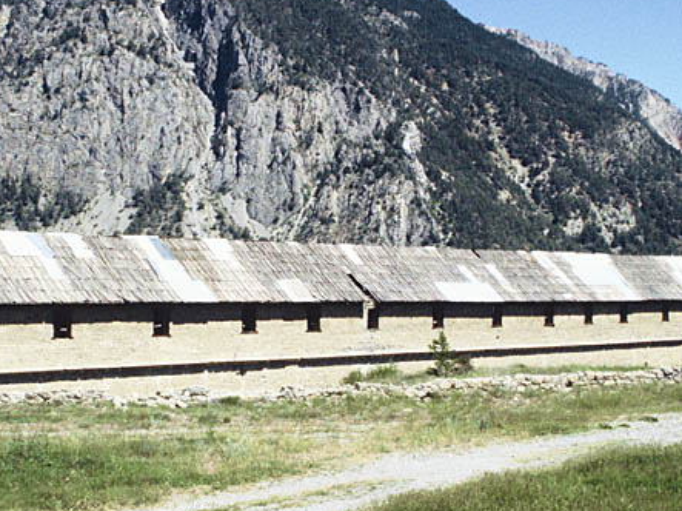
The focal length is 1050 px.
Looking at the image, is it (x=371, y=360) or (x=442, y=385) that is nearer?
(x=442, y=385)

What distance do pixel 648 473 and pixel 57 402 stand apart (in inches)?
644

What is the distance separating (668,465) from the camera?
613 inches

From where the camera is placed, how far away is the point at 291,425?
76.9ft

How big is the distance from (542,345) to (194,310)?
14418 mm

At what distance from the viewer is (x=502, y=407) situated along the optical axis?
26.2m

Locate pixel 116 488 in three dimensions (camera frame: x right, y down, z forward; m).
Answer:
(-3.34, 3.46, 15.43)

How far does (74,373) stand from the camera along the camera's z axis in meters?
29.8

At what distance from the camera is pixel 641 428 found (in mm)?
22131

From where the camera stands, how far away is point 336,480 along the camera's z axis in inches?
641

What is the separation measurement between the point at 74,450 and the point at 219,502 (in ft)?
12.8

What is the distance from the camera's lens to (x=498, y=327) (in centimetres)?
3921

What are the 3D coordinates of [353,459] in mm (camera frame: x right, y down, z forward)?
(218, 3612, 18384)

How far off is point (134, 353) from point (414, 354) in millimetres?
10393

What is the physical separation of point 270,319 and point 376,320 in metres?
4.35

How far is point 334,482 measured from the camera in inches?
635

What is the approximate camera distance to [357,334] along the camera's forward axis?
3578 centimetres

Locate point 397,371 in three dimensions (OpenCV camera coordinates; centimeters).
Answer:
(190, 388, 3479)

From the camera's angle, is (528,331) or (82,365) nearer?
(82,365)

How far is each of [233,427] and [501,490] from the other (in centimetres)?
1034

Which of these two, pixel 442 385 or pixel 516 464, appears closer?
pixel 516 464

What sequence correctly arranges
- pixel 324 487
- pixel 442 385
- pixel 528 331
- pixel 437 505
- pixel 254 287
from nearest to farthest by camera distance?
pixel 437 505 < pixel 324 487 < pixel 442 385 < pixel 254 287 < pixel 528 331

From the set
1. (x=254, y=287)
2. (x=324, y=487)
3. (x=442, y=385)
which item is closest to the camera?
(x=324, y=487)
